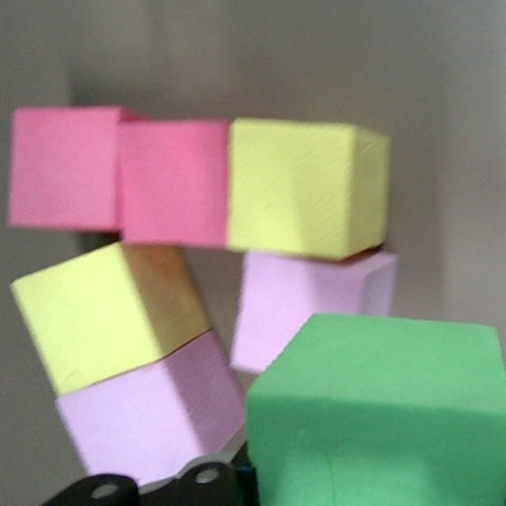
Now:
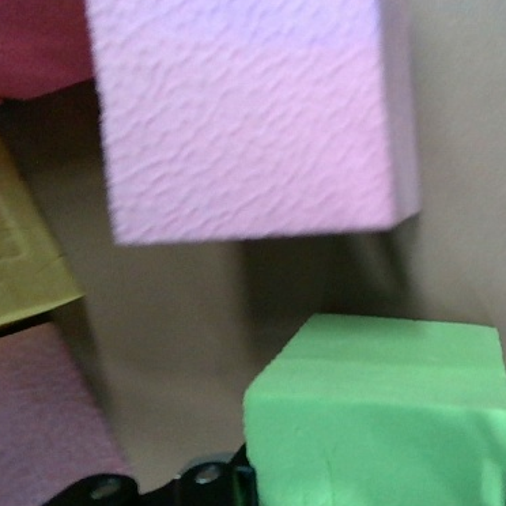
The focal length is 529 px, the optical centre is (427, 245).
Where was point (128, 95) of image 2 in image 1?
[247, 294]
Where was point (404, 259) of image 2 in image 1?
hidden
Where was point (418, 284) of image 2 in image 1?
hidden
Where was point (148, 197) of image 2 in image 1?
[243, 337]
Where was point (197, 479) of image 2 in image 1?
on the gripper
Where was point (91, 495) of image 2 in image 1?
on the gripper
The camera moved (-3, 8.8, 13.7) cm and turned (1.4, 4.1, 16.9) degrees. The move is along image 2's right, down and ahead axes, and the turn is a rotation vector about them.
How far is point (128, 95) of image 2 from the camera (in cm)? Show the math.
Match in image 1: (247, 294)
Lens distortion: small
Without the rotation = (247, 294) rotated by (-1.4, -4.1, -16.9) degrees = (228, 366)
Parallax in y = 366 - 95 = 271 px
Pixels from centre = 366 - 245 = 121 px
Depth = (focal length * move down - pixels from centre * move ahead) / parallax = (529 * 8.8 - 121 * 13.7) / 271 = (4655.2 - 1657.7) / 271 = 2997.5 / 271 = 11.1 cm
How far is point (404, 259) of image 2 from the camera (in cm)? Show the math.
Match in image 1: hidden, so can't triangulate
Depth ≈ 16.8 cm
